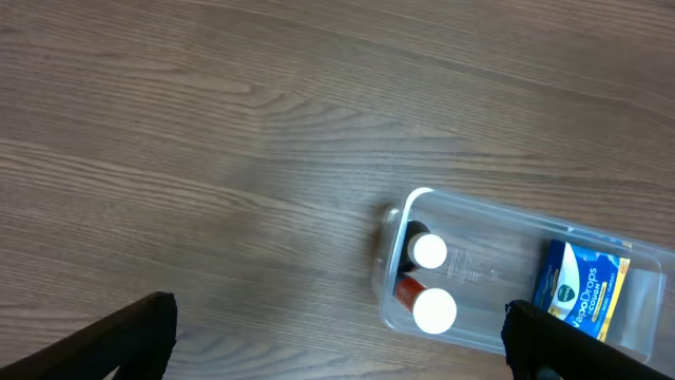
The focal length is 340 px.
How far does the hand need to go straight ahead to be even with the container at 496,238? Around 11.2 inches forward.
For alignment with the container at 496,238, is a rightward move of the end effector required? Yes
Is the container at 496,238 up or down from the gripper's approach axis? Move the gripper down.
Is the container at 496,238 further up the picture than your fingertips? Yes.
